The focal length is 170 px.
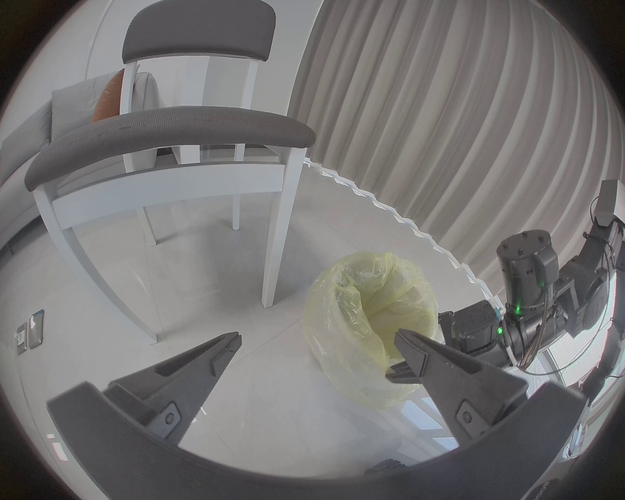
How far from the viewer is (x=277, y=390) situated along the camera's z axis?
1.042 feet

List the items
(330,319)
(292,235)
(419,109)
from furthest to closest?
(419,109), (292,235), (330,319)

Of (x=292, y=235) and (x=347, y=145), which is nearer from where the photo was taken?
(x=292, y=235)

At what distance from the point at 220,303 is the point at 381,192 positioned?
4.425 ft

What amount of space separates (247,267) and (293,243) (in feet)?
0.74

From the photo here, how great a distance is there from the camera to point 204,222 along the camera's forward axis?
2.113ft

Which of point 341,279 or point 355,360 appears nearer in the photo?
point 355,360

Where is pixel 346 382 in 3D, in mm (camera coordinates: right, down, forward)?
(47, 192, 204)

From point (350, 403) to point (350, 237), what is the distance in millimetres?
701

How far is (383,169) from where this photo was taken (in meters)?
1.27

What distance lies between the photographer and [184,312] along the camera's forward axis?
0.37m

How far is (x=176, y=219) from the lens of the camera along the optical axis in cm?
60.8

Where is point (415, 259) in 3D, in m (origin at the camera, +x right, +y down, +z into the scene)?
(0.600, 0.050, 0.902)

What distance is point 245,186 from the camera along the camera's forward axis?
20.2 cm

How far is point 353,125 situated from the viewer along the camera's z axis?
4.213 feet

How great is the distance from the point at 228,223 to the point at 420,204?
1.32 meters

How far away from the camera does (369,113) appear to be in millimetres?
1124

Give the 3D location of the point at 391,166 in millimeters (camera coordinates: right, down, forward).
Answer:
(616, -674, 1175)

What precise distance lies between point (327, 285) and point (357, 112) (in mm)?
1645

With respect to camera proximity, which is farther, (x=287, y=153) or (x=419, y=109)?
(x=419, y=109)

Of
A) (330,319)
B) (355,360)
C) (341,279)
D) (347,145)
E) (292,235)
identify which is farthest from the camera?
(347,145)

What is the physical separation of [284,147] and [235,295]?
0.42m

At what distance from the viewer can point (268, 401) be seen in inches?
11.55
